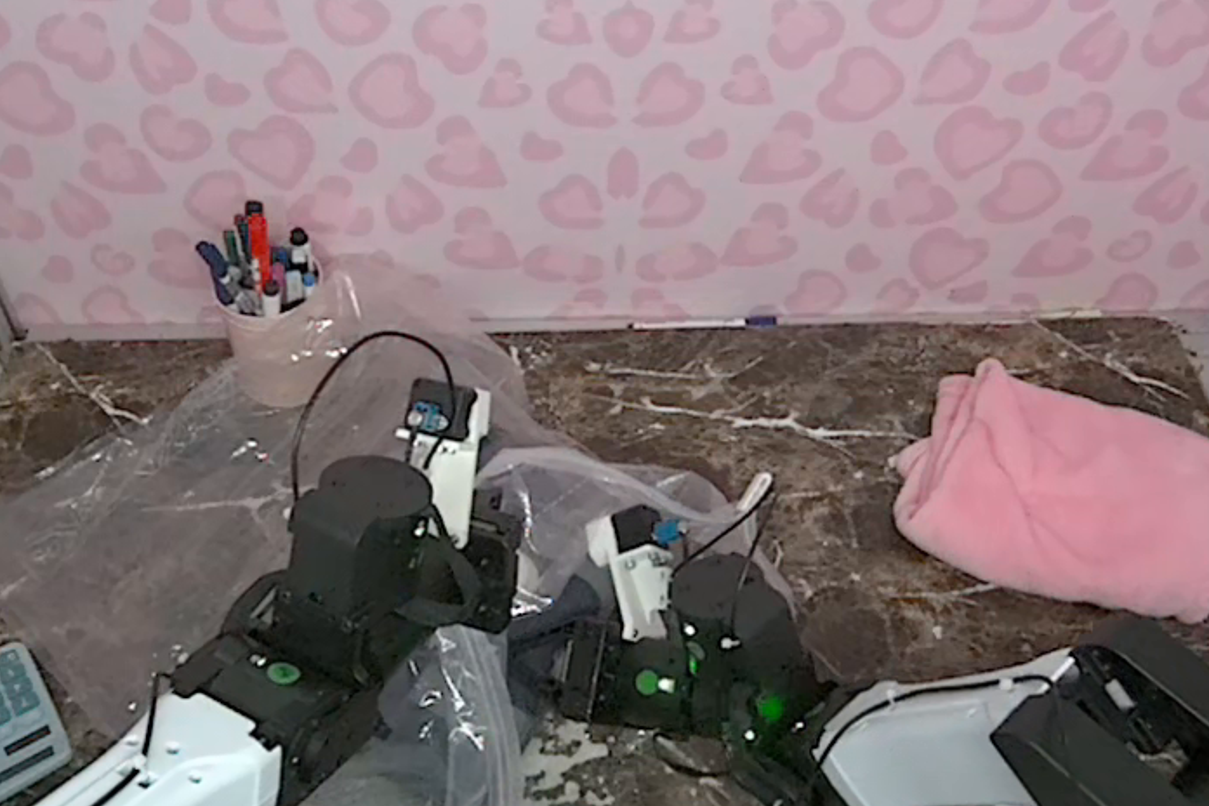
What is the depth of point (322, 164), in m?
1.134
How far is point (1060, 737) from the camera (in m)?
0.539
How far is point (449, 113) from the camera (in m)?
1.097
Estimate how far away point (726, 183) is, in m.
1.150
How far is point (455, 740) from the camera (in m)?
0.807
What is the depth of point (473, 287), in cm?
124.7
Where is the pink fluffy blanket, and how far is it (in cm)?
(1041, 490), 106.2 cm
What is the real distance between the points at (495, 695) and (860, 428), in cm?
50.3
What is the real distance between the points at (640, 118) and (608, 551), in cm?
41.6
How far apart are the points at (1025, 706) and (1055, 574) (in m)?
0.489
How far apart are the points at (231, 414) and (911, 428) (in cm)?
59.0
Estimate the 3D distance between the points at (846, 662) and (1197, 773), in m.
0.464
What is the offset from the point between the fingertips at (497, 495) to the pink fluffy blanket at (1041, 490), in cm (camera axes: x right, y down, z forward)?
43.4, 0.6, 22.1
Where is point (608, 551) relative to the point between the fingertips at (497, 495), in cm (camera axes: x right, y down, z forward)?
7.3, 3.9, 3.8
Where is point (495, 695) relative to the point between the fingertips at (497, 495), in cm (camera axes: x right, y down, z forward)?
0.1, 12.0, -4.5
